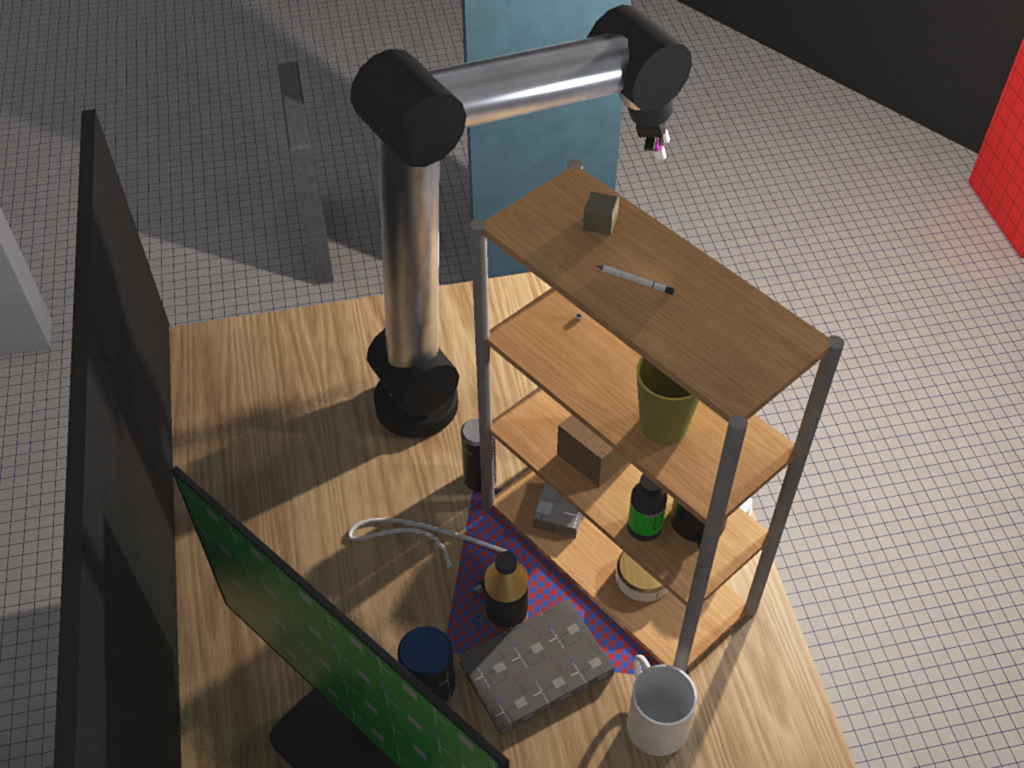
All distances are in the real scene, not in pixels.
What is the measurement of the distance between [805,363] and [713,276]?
15.4cm

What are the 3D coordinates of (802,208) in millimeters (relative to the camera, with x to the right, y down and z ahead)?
(875, -528, 3505)

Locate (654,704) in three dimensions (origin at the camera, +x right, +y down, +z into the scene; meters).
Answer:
(0.198, 0.446, 1.619)

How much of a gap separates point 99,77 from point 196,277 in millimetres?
1067

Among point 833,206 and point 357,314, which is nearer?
point 357,314

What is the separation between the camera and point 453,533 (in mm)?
1794

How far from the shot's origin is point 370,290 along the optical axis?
3297mm

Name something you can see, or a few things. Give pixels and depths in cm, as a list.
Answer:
- can (429, 659): 154.9 cm
- bottle (506, 592): 160.9 cm

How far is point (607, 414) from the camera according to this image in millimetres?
1440

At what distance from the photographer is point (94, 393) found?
142.0 cm

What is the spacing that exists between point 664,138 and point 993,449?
1.54m

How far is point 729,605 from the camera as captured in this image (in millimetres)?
1708

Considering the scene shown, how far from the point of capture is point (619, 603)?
1711 millimetres

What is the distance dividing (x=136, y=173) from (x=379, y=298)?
1833 millimetres

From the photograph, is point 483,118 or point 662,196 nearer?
point 483,118

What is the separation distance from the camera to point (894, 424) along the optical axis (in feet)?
9.80

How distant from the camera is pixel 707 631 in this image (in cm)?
168.1
